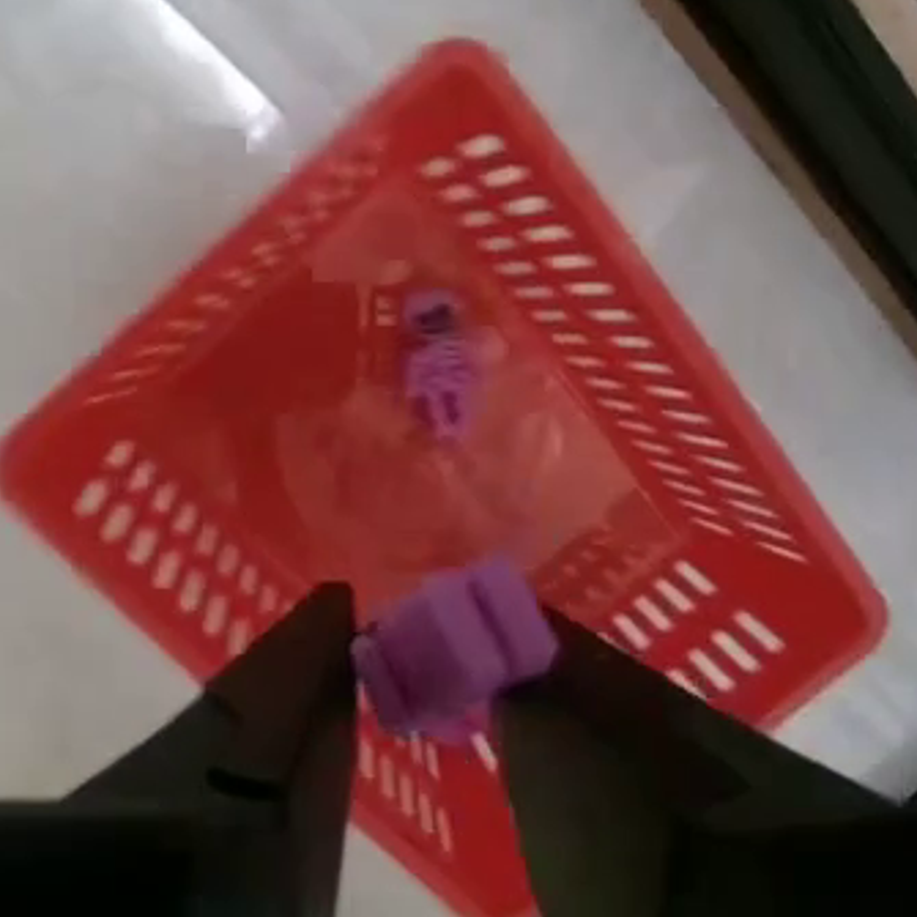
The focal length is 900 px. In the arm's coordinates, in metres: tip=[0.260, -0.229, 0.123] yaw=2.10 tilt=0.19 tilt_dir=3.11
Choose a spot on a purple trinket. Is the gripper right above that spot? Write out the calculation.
Purple trinket: at (450, 647)
Where the gripper would land: (422, 623)
Offset right in the picture ≈ -0.002 m
Offset up in the picture ≈ 0.007 m, after correcting for the viewing angle (in raw pixels, the point is below the landing spot)
Picture right, in the arm's axes = (cos(yaw), sin(yaw)) = (cos(2.10), sin(2.10)) = (-0.505, 0.863)
Picture up, in the arm's axes = (-sin(yaw), cos(yaw)) = (-0.863, -0.505)
Move = offset right × picture right + offset up × picture up = -0.002 × (-0.505, 0.863) + 0.007 × (-0.863, -0.505) = (-0.005, -0.005) m
Goal = tip + move = (0.260, -0.229) + (-0.005, -0.005) = (0.255, -0.234) m
Distance to move = √((-0.005)² + (-0.005)²) = 0.007 m
Lined up (within 0.02 m)? 0.007 < 0.02, so yes
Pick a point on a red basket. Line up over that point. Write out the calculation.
Red basket: at (173, 428)
Where the gripper would land: (422, 623)
Offset right in the picture ≈ -0.039 m
Offset up in the picture ≈ 0.007 m
Picture right, in the arm's axes = (cos(yaw), sin(yaw)) = (cos(2.10), sin(2.10)) = (-0.505, 0.863)
Picture up, in the arm's axes = (-sin(yaw), cos(yaw)) = (-0.863, -0.505)
Move = offset right × picture right + offset up × picture up = -0.039 × (-0.505, 0.863) + 0.007 × (-0.863, -0.505) = (0.014, -0.037) m
Goal = tip + move = (0.260, -0.229) + (0.014, -0.037) = (0.274, -0.266) m
Distance to move = √(0.014² + (-0.037)²) = 0.040 m
Lined up to begin with (within 0.02 m)? 0.040 ≥ 0.02, so no
